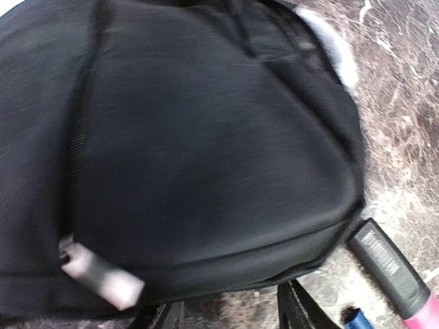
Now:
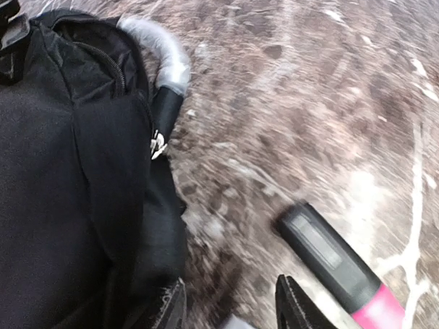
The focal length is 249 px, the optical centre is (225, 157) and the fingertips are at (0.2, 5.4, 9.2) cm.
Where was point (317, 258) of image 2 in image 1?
[380, 267]
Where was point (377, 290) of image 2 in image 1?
[428, 298]
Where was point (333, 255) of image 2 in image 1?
[393, 265]
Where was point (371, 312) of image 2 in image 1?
[421, 316]
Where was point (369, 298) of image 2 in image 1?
[421, 305]
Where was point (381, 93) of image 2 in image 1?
[427, 122]
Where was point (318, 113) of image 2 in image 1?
[378, 139]
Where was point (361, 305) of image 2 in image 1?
[415, 310]
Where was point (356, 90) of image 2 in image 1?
[408, 119]
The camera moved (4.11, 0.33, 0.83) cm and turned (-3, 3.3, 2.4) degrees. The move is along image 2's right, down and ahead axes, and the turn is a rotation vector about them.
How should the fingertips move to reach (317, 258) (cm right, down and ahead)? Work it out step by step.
In image 1: (380, 267)
Lens distortion: too large to triangulate
Estimated depth: about 12.0 cm
Right of the camera: about 5.0 cm
Down from the camera: about 5.4 cm
From the fingertips = (right, down, depth) - fingertips = (5.0, 5.4, 12.0) - (0.2, 5.4, 9.2) = (4.8, 0.0, 2.8) cm
Between the fingers? no
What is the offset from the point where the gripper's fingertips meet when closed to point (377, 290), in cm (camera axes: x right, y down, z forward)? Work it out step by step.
In image 1: (428, 298)
Lens distortion: too large to triangulate
Estimated depth: about 10.8 cm
Right of the camera: about 8.6 cm
Down from the camera: about 7.5 cm
From the fingertips = (right, down, depth) - fingertips = (8.6, 7.5, 10.8) - (0.2, 5.4, 9.2) = (8.4, 2.1, 1.6) cm
Between the fingers? no
